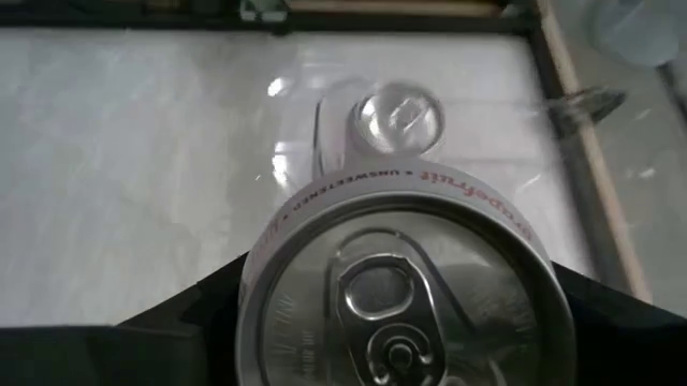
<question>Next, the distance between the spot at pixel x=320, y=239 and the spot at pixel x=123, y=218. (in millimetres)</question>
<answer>312 millimetres.</answer>
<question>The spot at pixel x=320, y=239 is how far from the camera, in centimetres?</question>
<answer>6.8 centimetres.</answer>
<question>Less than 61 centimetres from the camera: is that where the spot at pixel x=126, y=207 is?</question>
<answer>Yes.</answer>
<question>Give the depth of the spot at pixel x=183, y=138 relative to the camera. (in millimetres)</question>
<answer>346 millimetres.</answer>
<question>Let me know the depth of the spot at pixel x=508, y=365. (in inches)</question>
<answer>2.7 inches.</answer>
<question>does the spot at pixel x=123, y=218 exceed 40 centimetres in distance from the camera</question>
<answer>No.</answer>
